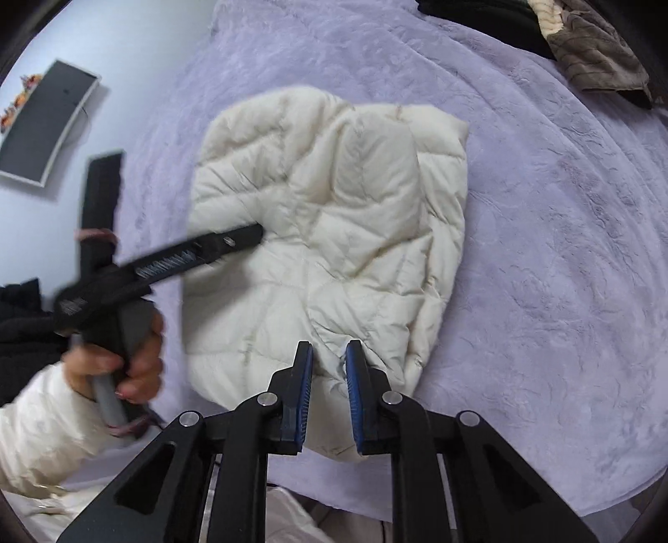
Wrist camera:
From the camera, how far is the spot at <185, 111>? -> About 376 millimeters.
Range to the spot at <214, 428>? -> About 68 millimeters.
At what distance from the camera does the spot at <514, 159> appear? -> About 147 millimeters.
Given 61 millimeters, is the spot at <463, 375> nearer the camera than that? -> No.
